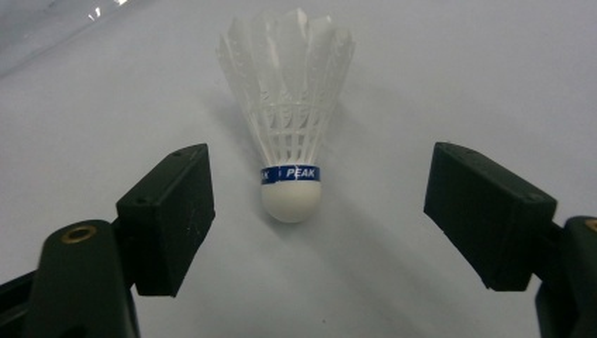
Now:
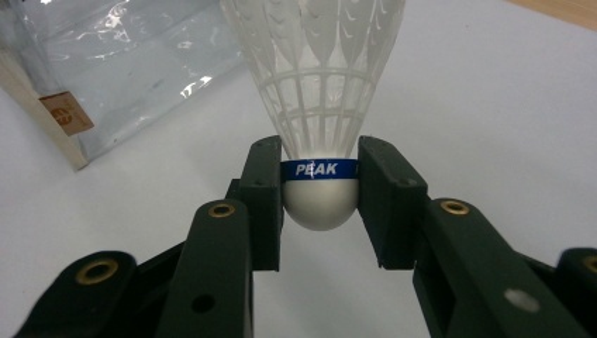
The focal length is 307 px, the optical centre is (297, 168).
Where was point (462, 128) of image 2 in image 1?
[429, 51]
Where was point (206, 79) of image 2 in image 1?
[121, 0]
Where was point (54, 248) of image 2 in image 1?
out of view
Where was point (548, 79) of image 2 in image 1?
out of view
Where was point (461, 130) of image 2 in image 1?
[428, 53]
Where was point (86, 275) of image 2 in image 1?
on the gripper
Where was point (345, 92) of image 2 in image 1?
moved
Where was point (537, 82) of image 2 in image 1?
[510, 1]
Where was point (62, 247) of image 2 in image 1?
out of view
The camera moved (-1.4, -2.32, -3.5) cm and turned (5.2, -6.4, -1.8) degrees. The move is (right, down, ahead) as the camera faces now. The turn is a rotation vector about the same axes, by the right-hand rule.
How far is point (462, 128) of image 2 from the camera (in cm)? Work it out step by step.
In image 1: (429, 51)
Lens distortion: small
With the camera's turn undone = (429, 51) rotated by (-5.2, 6.4, 1.8) degrees = (470, 81)
Shift in y = 81 - 128 = -47 px
Pixels from centre = 81 - 168 = -87 px
Depth = (focal length * move down - pixels from centre * move ahead) / shift = (307 * (-2.32) - (-87) * (-3.5)) / (-47) = (-712.24 - 304.5) / (-47) = -1016.74 / (-47) = 21.6 cm
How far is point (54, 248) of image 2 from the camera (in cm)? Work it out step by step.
In image 1: out of view, so can't triangulate
Depth: about 20.0 cm
